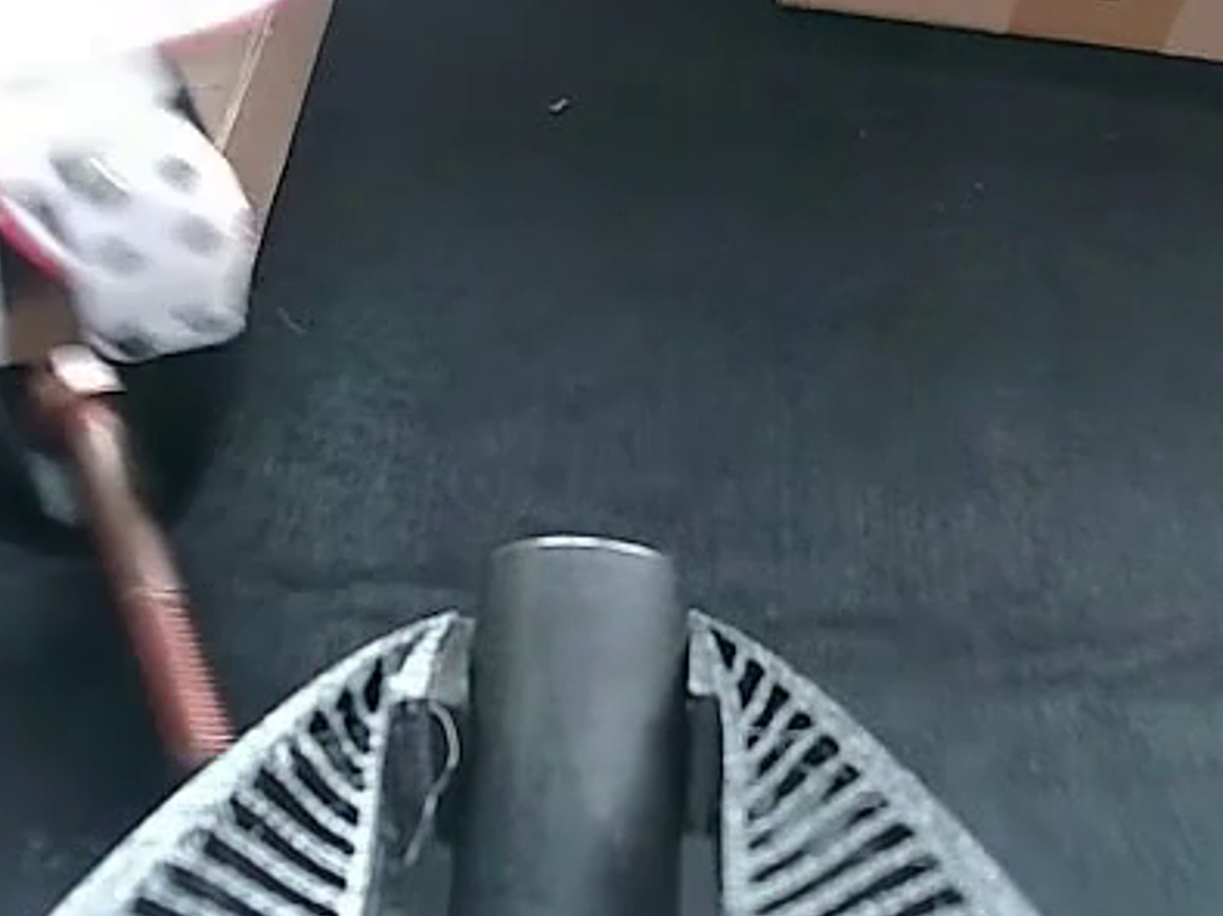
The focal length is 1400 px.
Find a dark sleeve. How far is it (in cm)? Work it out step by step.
Location: (566, 749)
Edges: (462, 762), (686, 773)
Size in pixels = √((686 - 462)² + (773 - 762)²) = 224 px
Actual size ≈ 2.0 cm
Depth = focal length · actual size / size in pixels = 1400 · 2.0 / 224 = 12.5 cm
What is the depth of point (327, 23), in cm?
35.5
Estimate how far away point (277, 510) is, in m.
0.27
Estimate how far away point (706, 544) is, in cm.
27.0
